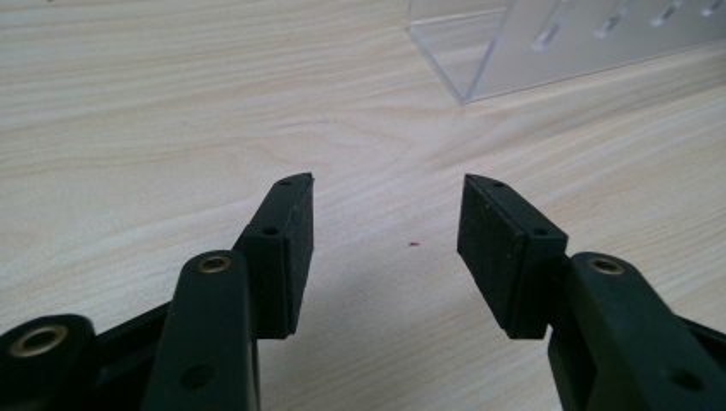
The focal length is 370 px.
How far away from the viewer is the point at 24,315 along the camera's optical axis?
0.112 metres

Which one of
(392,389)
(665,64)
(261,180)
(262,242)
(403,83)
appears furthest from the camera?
(665,64)

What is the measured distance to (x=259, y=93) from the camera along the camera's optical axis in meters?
0.172

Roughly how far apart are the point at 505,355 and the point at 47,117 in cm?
19.8

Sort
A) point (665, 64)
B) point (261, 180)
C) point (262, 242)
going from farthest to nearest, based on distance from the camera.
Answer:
point (665, 64) → point (261, 180) → point (262, 242)

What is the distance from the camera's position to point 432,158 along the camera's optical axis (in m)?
0.165

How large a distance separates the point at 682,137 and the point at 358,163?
0.176 meters

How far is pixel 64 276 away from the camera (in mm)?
119

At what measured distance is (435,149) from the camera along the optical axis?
0.168 meters

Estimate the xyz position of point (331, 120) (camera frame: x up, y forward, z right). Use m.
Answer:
(0.038, 0.169, -0.014)

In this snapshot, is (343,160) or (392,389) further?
(343,160)

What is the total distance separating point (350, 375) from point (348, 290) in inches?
1.08

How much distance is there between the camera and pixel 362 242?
0.457ft

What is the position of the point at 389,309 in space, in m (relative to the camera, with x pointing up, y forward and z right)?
(-0.036, 0.128, 0.010)

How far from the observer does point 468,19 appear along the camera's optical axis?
8.86 inches

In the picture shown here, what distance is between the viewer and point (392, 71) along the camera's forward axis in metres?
0.193

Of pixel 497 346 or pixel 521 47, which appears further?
pixel 521 47

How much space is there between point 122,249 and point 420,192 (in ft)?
0.367

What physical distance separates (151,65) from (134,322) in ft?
0.487

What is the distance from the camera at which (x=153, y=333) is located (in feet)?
0.220

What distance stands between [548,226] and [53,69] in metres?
0.206

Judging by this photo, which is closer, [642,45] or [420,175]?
[420,175]

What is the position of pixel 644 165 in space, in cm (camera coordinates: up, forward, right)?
(2.0, 18.1, 14.0)
